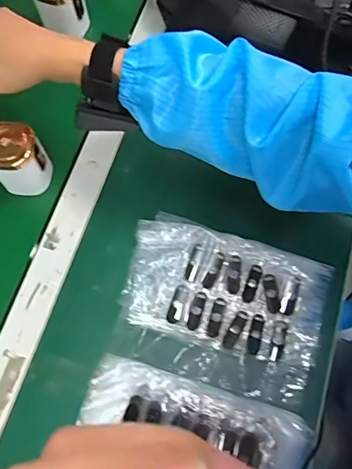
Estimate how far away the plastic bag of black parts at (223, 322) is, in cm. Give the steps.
Edges: (125, 281), (319, 341)
Physical size ≈ 21.3 cm
Size in pixels = √((319 − 125)² + (341 − 281)²) = 203 px
Focal length ≈ 440 px
Distance from the camera = focal length × physical size ÷ size in pixels = 440 × 21.3 ÷ 203 = 46.2 cm
